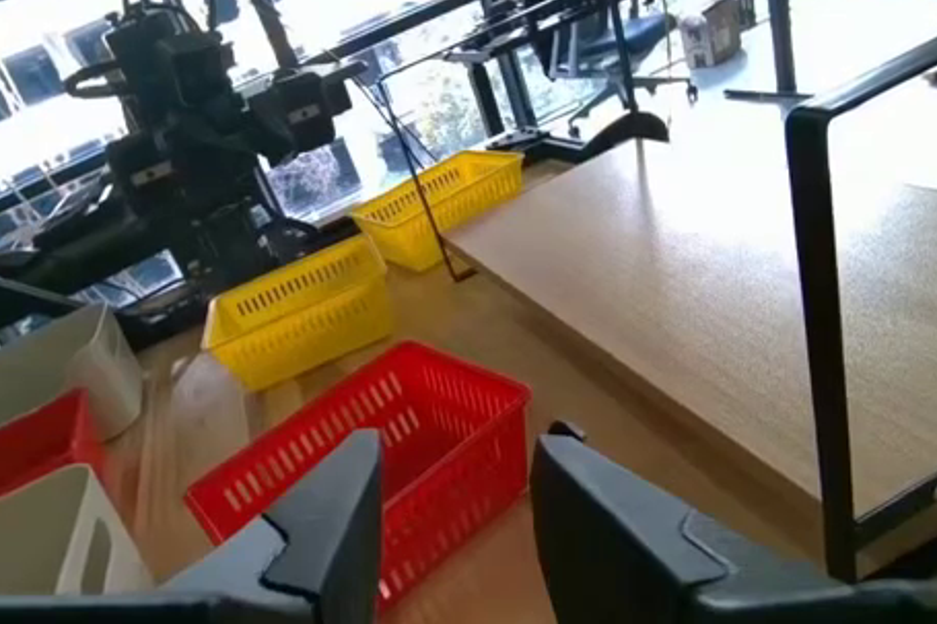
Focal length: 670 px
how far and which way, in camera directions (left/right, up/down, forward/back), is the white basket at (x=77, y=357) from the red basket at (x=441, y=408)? Left: 283 millimetres / up: 25 millimetres / forward: 162 millimetres.
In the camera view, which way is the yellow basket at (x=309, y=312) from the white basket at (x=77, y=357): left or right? Right.
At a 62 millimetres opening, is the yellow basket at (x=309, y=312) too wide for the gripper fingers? Yep.
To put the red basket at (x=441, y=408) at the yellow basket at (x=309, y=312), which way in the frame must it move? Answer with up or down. Up.
